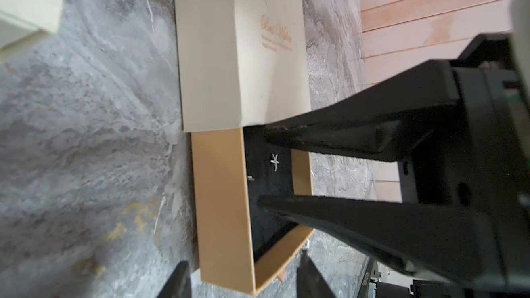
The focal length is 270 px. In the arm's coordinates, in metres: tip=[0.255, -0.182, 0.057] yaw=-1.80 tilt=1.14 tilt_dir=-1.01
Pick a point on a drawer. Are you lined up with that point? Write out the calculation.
Drawer: pixel (225, 202)
Going straight down, the gripper lands at: (162, 252)
Offset right in the picture ≈ 0.017 m
Offset up in the picture ≈ 0.019 m
Picture right, in the arm's axes = (cos(yaw), sin(yaw)) = (cos(-1.80), sin(-1.80)) = (-0.227, -0.974)
Picture up, in the arm's axes = (-sin(yaw), cos(yaw)) = (0.974, -0.227)
Move = offset right × picture right + offset up × picture up = 0.017 × (-0.227, -0.974) + 0.019 × (0.974, -0.227) = (0.015, -0.021) m
New position = tip + move = (0.255, -0.182) + (0.015, -0.021) = (0.270, -0.203) m
Length of the move = √(0.015² + (-0.021)²) = 0.026 m
Lined up (within 0.02 m)? 0.026 ≥ 0.02, so no
